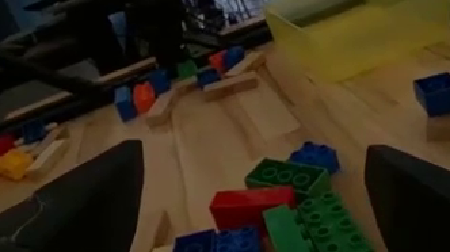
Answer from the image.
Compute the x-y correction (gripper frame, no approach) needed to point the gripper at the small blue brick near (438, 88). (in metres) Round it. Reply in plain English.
In gripper coordinates, pointing the fingers straight at the small blue brick near (438, 88) calls for a shift of 0.18 m right and 0.08 m down.

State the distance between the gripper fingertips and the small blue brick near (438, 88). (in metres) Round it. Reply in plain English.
Right now, the small blue brick near (438, 88) is 0.32 m from the gripper tips.

